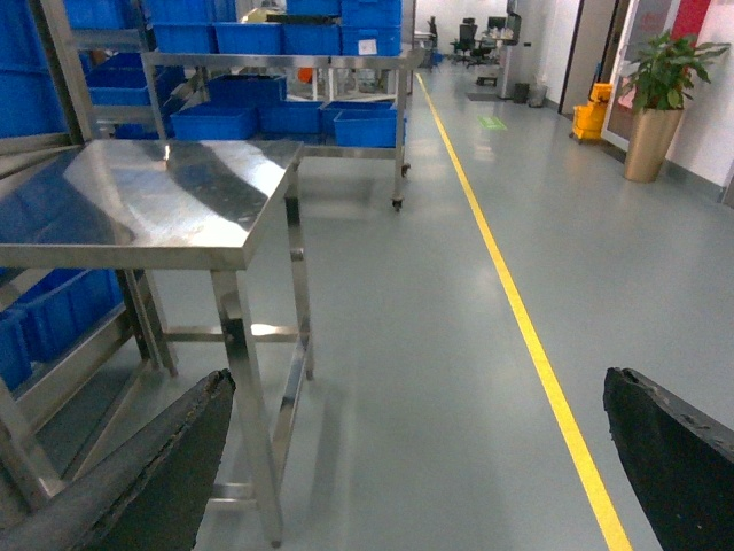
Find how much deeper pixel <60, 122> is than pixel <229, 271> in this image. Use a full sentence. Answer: Seen from the camera, pixel <60, 122> lies further off than pixel <229, 271> by about 49.1 centimetres.
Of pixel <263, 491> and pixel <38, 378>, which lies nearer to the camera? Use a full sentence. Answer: In the depth comparison of pixel <263, 491> and pixel <38, 378>, the closer one is pixel <263, 491>.
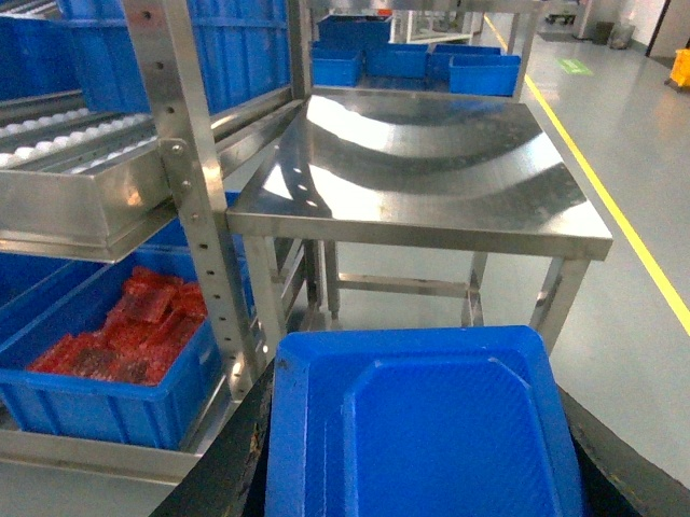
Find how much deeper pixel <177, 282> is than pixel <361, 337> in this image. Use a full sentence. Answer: Seen from the camera, pixel <177, 282> lies further off than pixel <361, 337> by about 103.2 centimetres.
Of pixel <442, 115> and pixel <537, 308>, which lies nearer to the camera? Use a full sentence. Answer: In the depth comparison of pixel <442, 115> and pixel <537, 308>, the closer one is pixel <537, 308>.
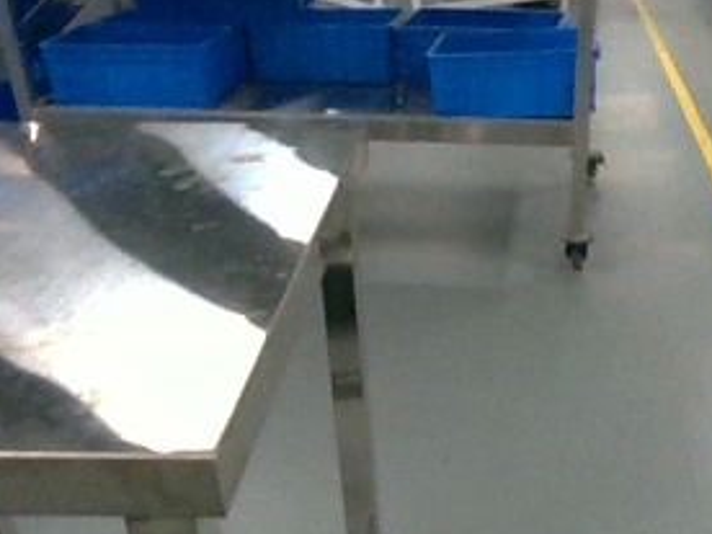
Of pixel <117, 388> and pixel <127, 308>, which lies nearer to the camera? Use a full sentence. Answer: In the depth comparison of pixel <117, 388> and pixel <127, 308>, the closer one is pixel <117, 388>.
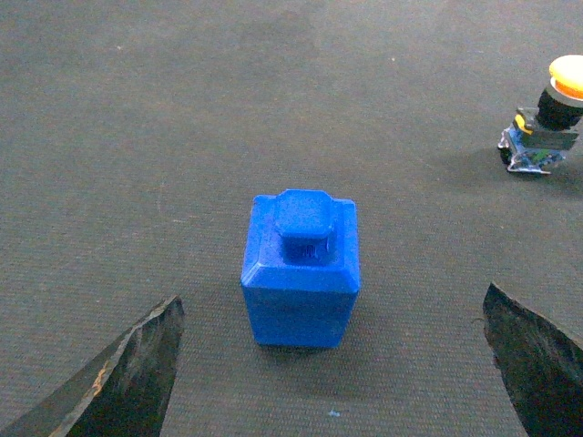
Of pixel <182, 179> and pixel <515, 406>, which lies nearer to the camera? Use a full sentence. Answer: In the depth comparison of pixel <182, 179> and pixel <515, 406>, the closer one is pixel <515, 406>.
